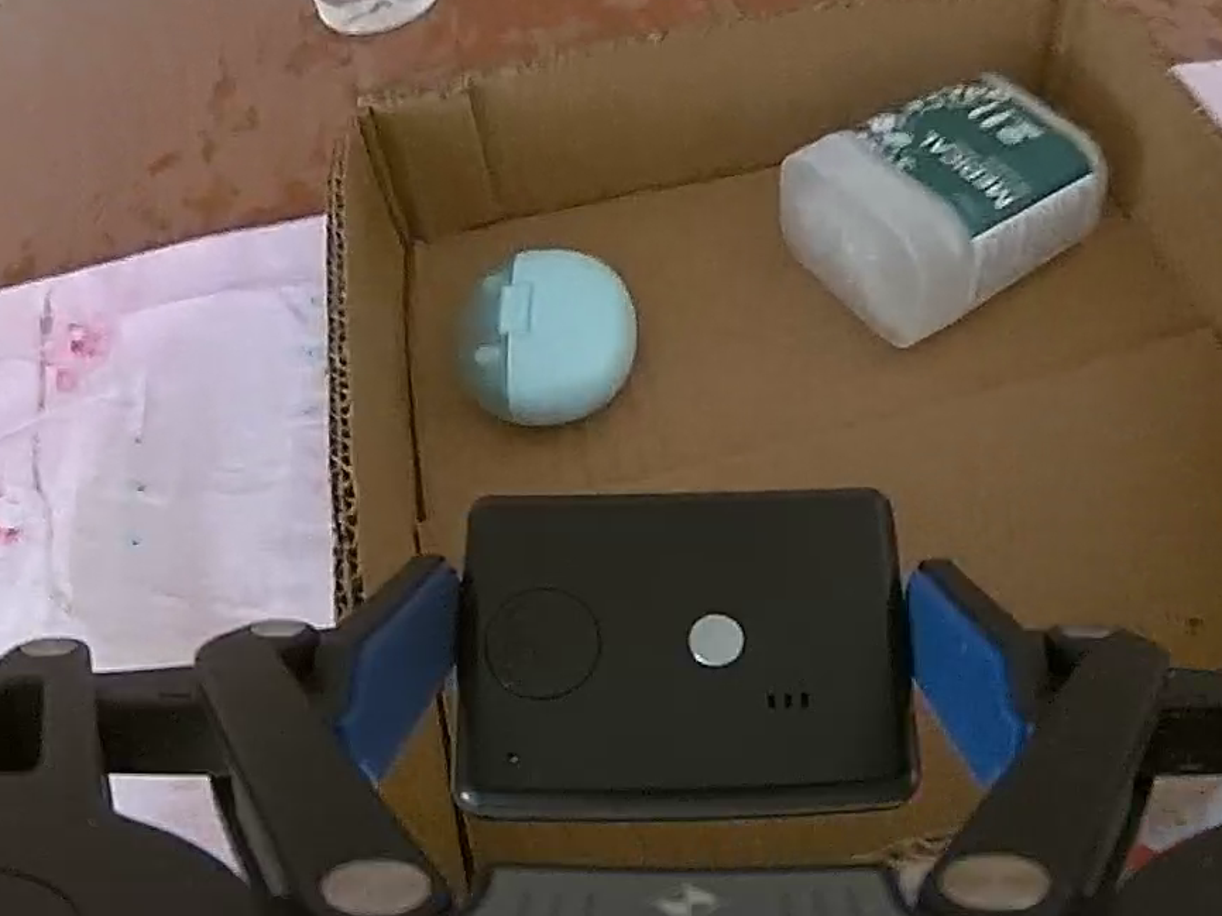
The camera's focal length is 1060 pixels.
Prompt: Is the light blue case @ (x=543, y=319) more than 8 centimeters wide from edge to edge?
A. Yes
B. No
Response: B

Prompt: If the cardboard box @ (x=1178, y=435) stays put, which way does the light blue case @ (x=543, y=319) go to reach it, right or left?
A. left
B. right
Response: B

